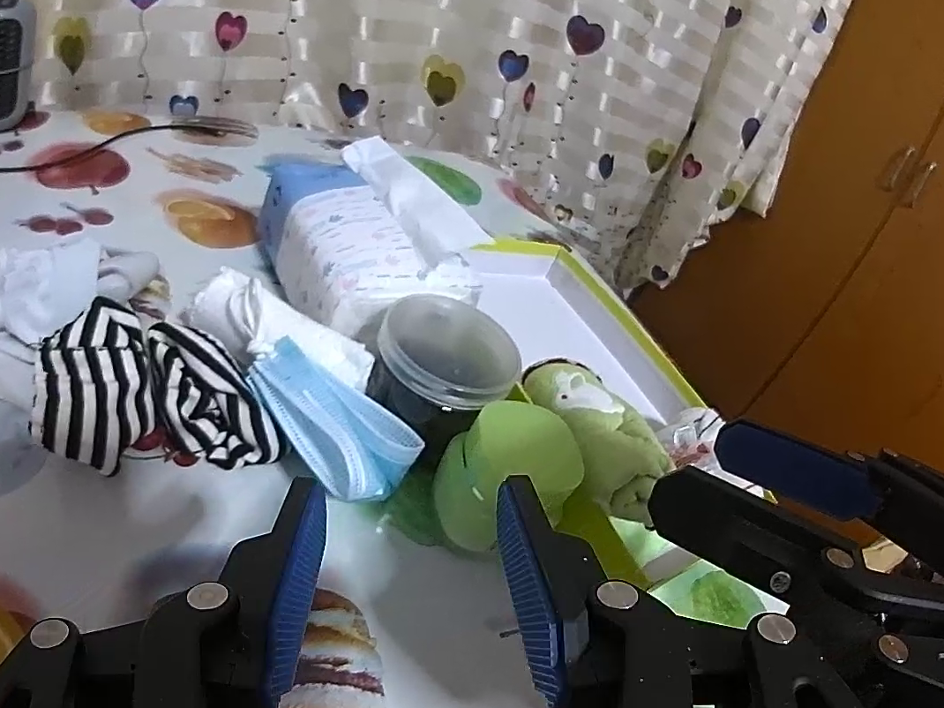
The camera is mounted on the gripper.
Relative to the camera, the green plush toy seen at column 624, row 458 sits at a depth of 227 millimetres.
A ruler laid along the blue face mask seen at column 349, row 442 would read about 84 millimetres.
The actual distance between the green plush toy seen at column 624, row 458 and the blue face mask seen at column 349, row 442 is close to 121 millimetres.
